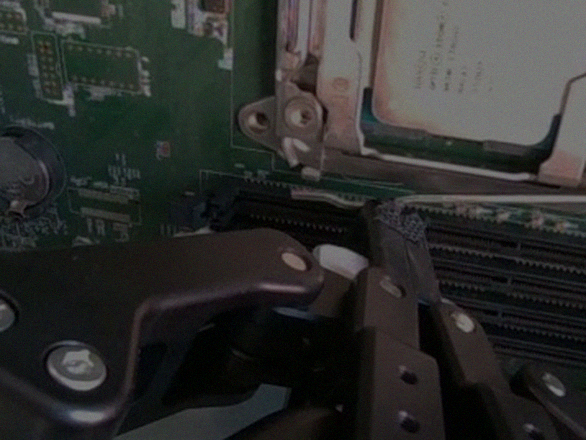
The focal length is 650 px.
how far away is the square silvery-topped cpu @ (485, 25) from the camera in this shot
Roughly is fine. 13 centimeters
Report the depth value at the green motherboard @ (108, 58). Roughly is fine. 17 centimeters
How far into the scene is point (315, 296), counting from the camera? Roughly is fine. 11 centimeters
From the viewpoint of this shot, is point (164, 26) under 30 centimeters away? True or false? true
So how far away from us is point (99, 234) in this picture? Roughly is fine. 19 centimeters
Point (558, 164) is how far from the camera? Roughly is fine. 14 centimeters
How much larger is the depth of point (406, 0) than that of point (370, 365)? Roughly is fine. 4 centimeters
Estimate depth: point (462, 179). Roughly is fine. 15 centimeters
